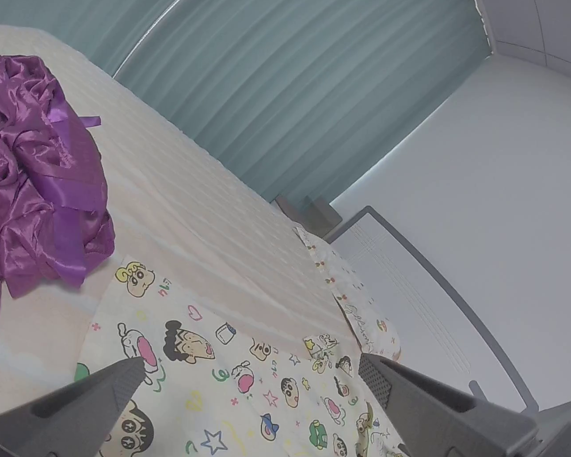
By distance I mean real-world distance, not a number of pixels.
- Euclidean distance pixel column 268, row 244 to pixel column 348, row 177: 125.2 centimetres.
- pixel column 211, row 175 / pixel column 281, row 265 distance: 40.9 centimetres.
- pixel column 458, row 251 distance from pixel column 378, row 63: 122.4 centimetres.
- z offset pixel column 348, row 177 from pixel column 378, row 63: 47.0 centimetres.
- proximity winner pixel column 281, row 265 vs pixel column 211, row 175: Pixel column 281, row 265.
